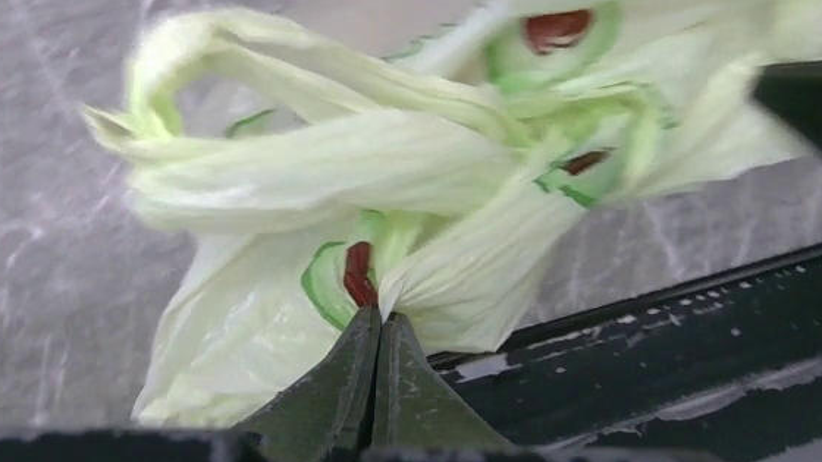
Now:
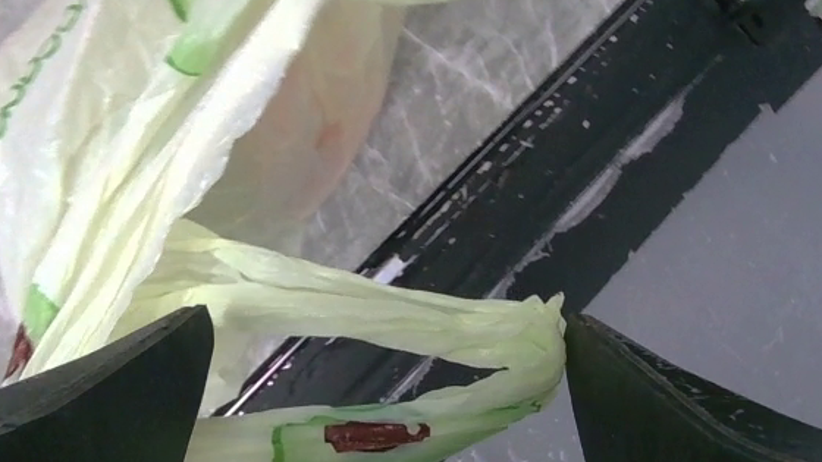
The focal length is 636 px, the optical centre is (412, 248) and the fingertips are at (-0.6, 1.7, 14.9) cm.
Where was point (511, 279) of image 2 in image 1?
[593, 437]
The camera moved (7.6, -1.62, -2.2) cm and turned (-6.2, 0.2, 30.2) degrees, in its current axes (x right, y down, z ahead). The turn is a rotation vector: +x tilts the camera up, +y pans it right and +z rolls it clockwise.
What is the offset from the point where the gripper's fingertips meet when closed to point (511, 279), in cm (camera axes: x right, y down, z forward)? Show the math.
Match in image 1: (593, 437)
Lens distortion: small
With the camera's turn undone = (593, 437) rotated by (6.2, -0.2, -30.2) degrees = (639, 254)
Disparity in x = 639 - 511 = 128 px
Pixels from centre = 639 - 412 = 227 px
Depth = (focal length * move right - pixels from centre * move ahead) / disparity = (636 * 7.6 - 227 * (-2.2)) / 128 = (4833.6 - (-499.4)) / 128 = 5333 / 128 = 41.7 cm
Right of the camera = (x - centre x) * depth / focal length = (511 - 412) * 41.7 / 636 = 6.5 cm
Down from the camera = (y - centre y) * depth / focal length = (279 - 248) * 41.7 / 636 = 2.0 cm
Offset = (right, down, depth) - fingertips = (6.5, 2.0, 41.7) - (-0.6, 1.7, 14.9) = (7.1, 0.3, 26.8) cm
Between the fingers? no
